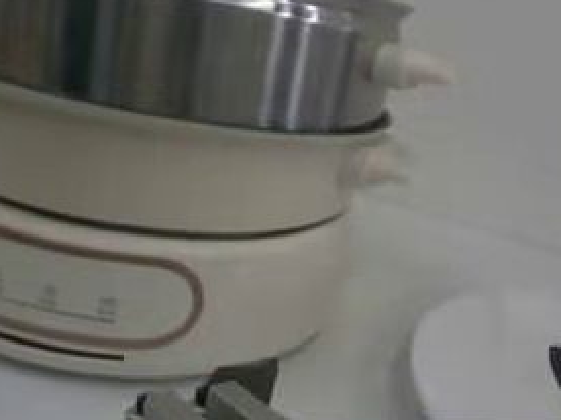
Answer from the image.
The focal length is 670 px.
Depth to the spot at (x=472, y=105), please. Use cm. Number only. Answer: 72.6
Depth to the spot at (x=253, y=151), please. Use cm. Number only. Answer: 34.2
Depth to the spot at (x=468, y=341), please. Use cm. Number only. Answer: 45.7
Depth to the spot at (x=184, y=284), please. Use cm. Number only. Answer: 35.4
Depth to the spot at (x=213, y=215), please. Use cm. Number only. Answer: 34.7
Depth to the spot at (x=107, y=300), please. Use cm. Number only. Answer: 34.8
